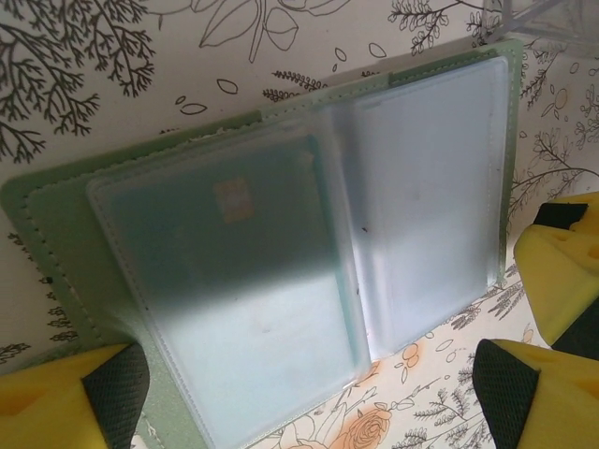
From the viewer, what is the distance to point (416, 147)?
0.394 feet

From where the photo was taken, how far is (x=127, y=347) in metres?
0.086

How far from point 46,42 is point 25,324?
62 mm

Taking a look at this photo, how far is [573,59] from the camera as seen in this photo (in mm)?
157

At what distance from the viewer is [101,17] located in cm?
7.4

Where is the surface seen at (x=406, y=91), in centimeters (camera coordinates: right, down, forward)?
(3.3, -4.2, 11.4)

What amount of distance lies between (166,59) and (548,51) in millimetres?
150

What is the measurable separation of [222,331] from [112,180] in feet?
0.166

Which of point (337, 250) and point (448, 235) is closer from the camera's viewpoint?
point (337, 250)

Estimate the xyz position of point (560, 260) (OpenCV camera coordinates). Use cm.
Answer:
(8.6, 1.2, 12.1)

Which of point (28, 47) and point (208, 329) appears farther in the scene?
point (208, 329)

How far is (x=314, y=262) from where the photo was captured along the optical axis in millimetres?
113

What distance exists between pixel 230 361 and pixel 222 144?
6.4 cm

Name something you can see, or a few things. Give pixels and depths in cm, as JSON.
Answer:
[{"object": "credit card", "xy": [244, 253], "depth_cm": 10.0}, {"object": "holder", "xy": [282, 263], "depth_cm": 10.7}]

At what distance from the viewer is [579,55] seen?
0.519ft

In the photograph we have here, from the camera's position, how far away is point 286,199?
102 millimetres

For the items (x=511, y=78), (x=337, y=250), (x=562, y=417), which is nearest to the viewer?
(x=562, y=417)

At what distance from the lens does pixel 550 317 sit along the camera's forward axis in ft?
0.410
